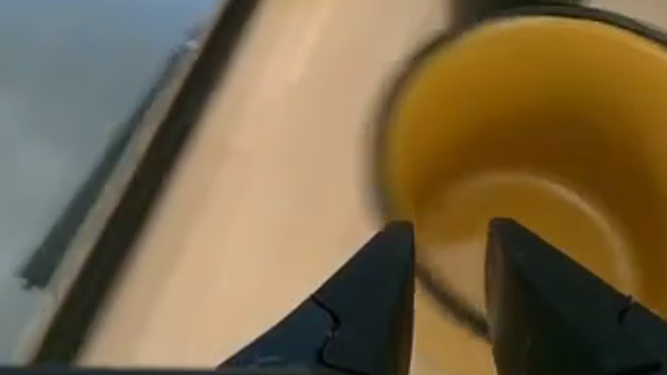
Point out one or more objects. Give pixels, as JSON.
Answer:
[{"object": "amber mug", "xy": [580, 187]}]

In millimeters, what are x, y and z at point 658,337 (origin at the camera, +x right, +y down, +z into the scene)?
(33, 15, 62)

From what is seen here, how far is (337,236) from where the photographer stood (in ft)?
1.404

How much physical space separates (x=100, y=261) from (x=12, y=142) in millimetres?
1218

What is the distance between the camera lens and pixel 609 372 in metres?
0.056

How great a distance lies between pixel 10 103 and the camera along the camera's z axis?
1.538m

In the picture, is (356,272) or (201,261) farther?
(201,261)

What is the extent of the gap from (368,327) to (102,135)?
59.16 inches

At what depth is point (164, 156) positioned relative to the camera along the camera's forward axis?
459 mm

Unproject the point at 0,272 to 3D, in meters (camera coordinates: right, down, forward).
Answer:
(-0.656, 0.166, 1.325)

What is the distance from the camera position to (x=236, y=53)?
51.2 cm

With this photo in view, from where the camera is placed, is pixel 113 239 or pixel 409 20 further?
pixel 409 20

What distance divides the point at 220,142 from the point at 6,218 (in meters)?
1.097

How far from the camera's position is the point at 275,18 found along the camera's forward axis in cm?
53.0

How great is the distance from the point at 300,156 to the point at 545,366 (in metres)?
0.394

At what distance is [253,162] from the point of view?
461 mm

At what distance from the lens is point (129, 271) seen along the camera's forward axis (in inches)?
16.83

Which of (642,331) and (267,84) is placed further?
(267,84)
